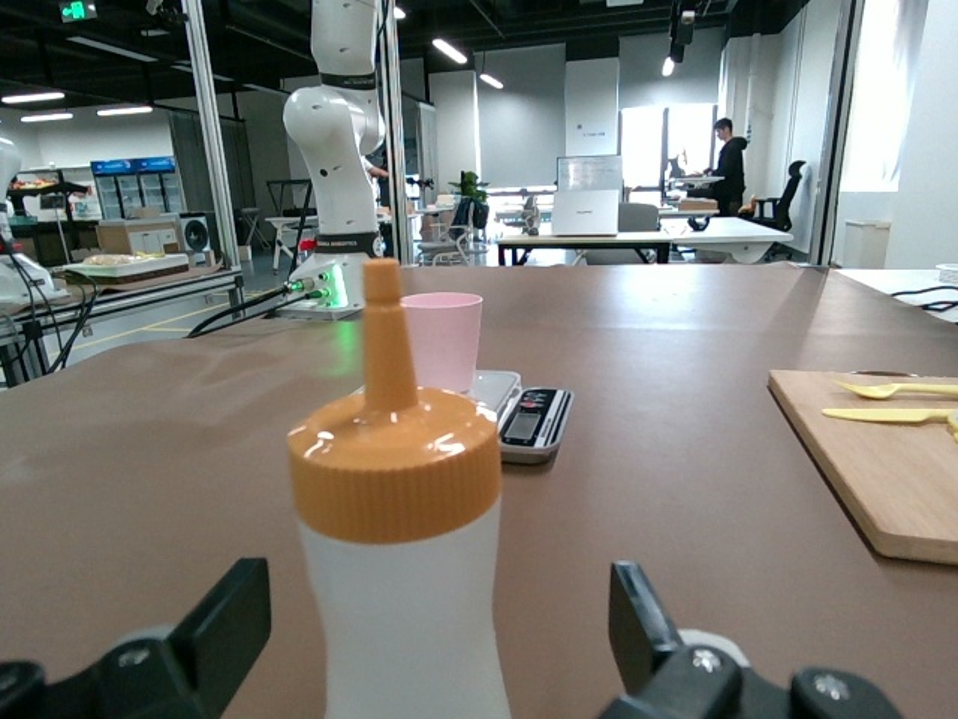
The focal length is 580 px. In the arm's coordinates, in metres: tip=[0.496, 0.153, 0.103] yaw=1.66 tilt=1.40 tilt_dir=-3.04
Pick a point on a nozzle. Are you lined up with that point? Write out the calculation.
Nozzle: at (389, 337)
Where the gripper would land if lowered vertically: (444, 573)
Offset right in the image ≈ -0.009 m
Offset up in the image ≈ 0.000 m
Image right, in the arm's axes = (cos(yaw), sin(yaw)) = (cos(1.66), sin(1.66)) = (-0.089, 0.996)
Image up, in the arm's axes = (-sin(yaw), cos(yaw)) = (-0.996, -0.089)
Move = offset right × image right + offset up × image up = -0.009 × (-0.089, 0.996) + 0.000 × (-0.996, -0.089) = (0.001, -0.009) m
Goal = tip + move = (0.496, 0.153) + (0.001, -0.009) = (0.497, 0.144) m
Length of the move = √(0.001² + (-0.009)²) = 0.009 m
Lined up (within 0.02 m)? 0.009 < 0.02, so yes
